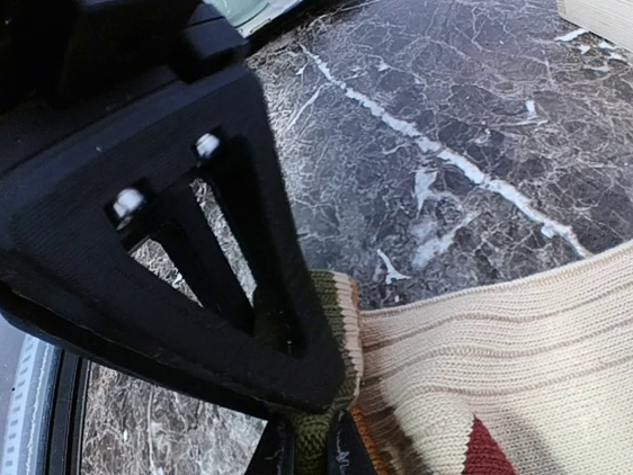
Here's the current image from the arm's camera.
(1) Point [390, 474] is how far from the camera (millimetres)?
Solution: Depth: 84 mm.
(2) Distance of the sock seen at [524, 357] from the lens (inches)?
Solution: Around 4 in.
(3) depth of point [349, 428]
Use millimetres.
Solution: It's about 80 mm away.
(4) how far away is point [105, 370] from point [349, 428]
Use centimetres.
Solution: Close to 16 cm.
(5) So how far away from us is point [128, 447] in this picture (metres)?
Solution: That's 0.14 m.
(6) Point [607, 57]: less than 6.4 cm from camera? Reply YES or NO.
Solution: NO
